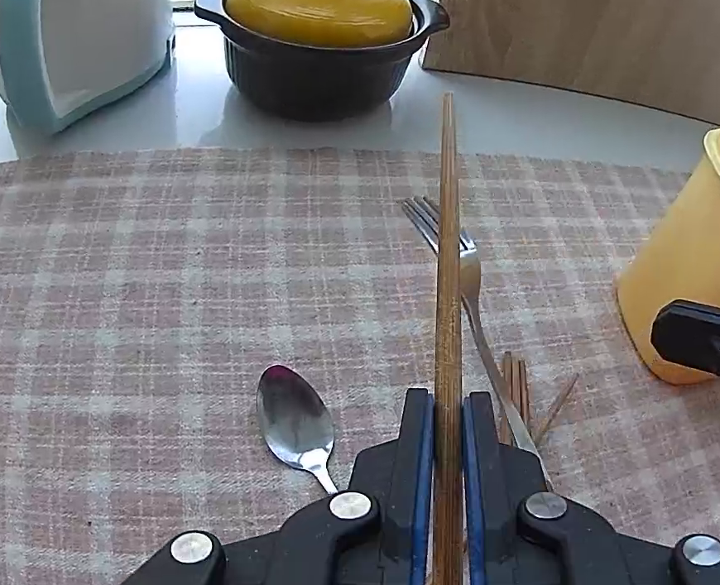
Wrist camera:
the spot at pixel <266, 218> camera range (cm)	31.7
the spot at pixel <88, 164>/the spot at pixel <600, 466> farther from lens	spot at pixel <88, 164>
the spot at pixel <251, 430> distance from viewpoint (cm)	24.0
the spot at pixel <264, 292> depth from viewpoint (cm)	28.6
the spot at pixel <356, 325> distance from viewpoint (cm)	28.3
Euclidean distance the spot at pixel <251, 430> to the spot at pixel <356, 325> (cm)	8.4
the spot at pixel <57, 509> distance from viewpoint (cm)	19.9
